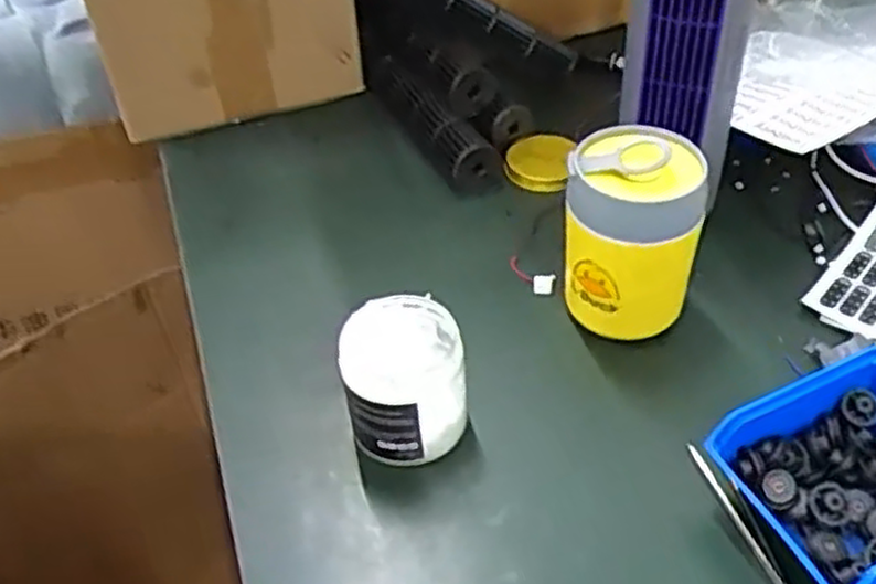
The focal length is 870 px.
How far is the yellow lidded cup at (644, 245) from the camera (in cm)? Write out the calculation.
Edge pixels: (638, 124), (632, 341)
Physical span ≈ 15.2 cm
Apparent span = √((638 - 632)² + (341 - 124)²) = 217 px
Distance from the camera = focal length · physical span / apparent span = 870 · 15.2 / 217 = 60.9 cm
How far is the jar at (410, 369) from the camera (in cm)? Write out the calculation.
Edge pixels: (402, 293), (402, 467)
Physical span ≈ 10.9 cm
Apparent span = 467 - 293 = 174 px
Distance from the camera = focal length · physical span / apparent span = 870 · 10.9 / 174 = 54.5 cm
